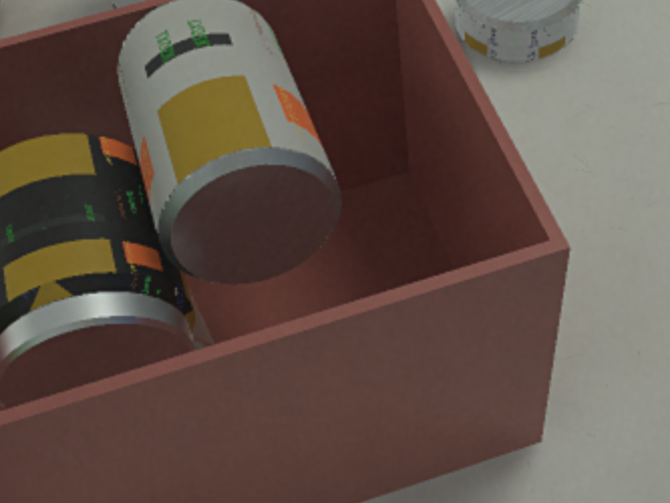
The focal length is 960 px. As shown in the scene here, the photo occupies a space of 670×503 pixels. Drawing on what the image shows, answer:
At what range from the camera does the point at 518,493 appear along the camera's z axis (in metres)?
0.472

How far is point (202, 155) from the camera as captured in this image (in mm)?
361

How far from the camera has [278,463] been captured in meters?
0.419

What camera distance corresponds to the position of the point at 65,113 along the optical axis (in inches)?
19.31

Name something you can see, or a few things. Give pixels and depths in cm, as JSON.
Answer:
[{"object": "jar", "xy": [69, 268], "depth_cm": 36.6}, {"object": "can", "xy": [518, 3], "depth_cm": 63.0}]

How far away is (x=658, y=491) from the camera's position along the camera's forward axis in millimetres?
464

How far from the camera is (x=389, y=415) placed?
16.29 inches

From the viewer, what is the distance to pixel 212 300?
559mm

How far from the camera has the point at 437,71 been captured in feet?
1.475
